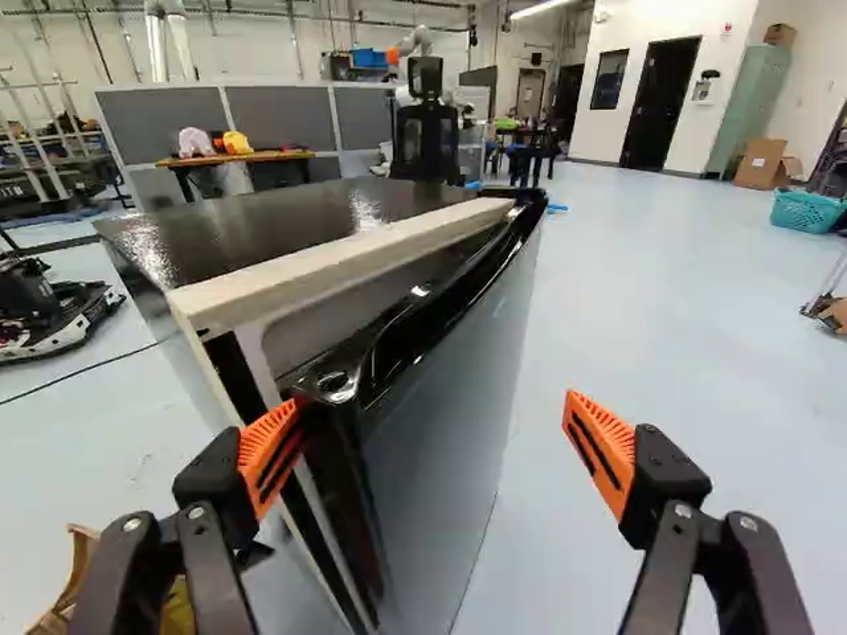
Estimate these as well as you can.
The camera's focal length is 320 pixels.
the black fridge depth value: 1.0 feet
the dark door_width: 2.7 feet
camera-to-dark door distance: 17.5 feet
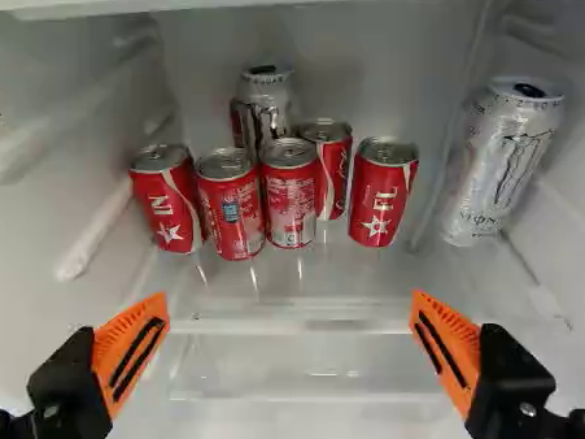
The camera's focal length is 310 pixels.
the silver can at [265, 91] depth value: 0.9 feet
camera-to-pale can at [500, 161] distance: 0.8 feet
